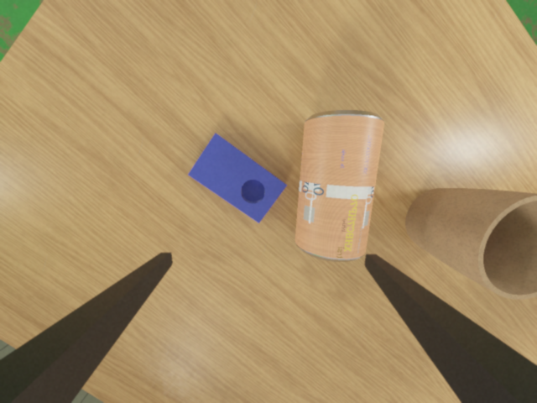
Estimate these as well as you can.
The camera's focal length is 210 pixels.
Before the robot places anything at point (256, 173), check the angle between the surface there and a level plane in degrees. 0
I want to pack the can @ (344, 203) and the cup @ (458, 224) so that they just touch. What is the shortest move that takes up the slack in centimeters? 6
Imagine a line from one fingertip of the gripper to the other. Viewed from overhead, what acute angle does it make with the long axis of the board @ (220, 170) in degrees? 35
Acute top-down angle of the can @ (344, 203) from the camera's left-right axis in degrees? 87
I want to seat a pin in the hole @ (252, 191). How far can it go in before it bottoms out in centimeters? 1
